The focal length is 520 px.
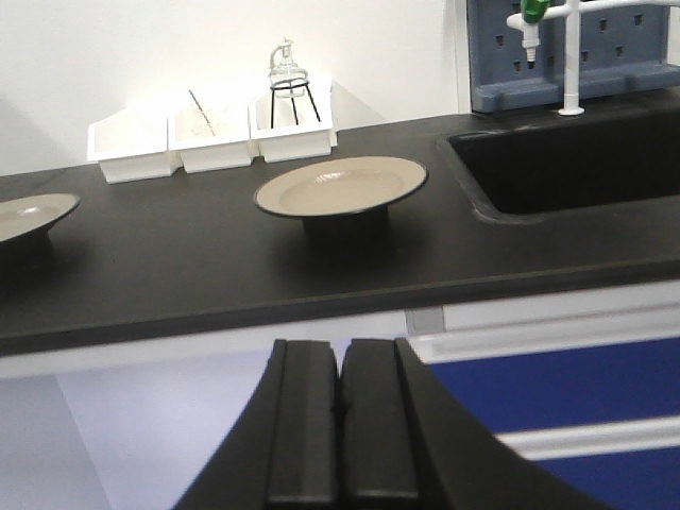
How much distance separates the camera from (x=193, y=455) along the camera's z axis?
108.6cm

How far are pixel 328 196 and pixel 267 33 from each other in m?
0.606

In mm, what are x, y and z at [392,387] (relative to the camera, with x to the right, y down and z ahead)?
(10, 28, 102)

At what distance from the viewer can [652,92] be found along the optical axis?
1050 mm

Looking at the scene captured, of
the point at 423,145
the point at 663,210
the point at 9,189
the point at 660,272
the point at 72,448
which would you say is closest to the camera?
the point at 660,272

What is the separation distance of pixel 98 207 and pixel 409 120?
2.200 feet

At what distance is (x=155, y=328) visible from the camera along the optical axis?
1.733 ft

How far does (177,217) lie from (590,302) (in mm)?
568

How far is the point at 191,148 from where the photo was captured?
987 mm

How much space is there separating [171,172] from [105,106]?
30.5 centimetres

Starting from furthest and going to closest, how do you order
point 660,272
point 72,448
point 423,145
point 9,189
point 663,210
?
point 9,189 > point 72,448 > point 423,145 > point 663,210 > point 660,272

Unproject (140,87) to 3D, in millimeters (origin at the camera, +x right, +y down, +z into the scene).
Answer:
(-452, -348, 1172)

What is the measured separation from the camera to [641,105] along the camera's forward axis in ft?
3.266

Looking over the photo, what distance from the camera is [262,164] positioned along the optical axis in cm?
100.9

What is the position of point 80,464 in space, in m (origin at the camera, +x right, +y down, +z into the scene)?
(-0.529, 0.445, 1.063)

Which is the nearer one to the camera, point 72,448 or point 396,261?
point 396,261

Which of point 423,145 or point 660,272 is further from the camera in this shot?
point 423,145

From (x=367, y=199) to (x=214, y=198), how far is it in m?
0.315

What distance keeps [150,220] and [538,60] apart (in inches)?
33.01

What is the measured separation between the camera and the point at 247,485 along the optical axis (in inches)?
2.89

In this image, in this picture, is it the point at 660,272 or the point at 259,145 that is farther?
the point at 259,145

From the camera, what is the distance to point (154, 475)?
1.111m

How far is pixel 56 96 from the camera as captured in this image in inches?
46.51
